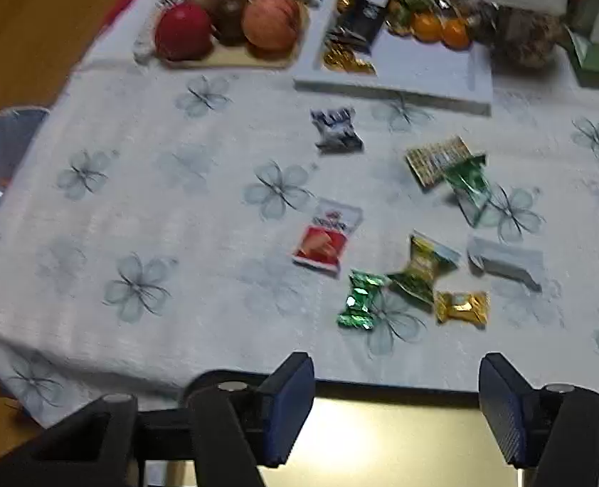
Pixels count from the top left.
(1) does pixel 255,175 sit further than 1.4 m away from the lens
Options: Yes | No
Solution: No
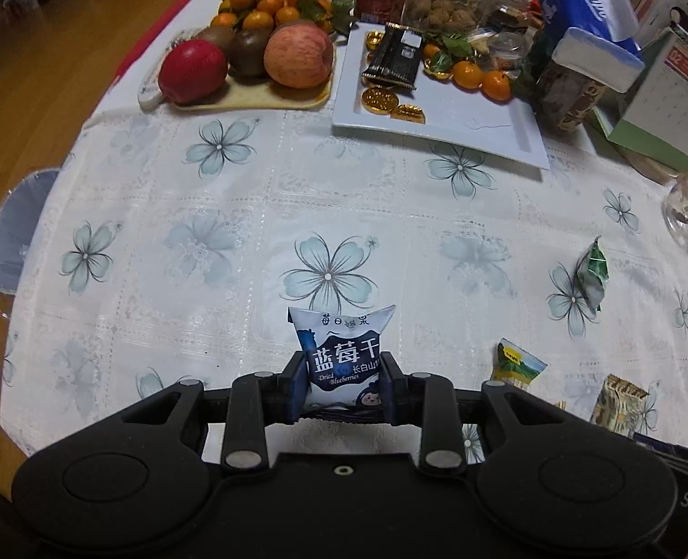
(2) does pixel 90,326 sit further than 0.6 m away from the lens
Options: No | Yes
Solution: No
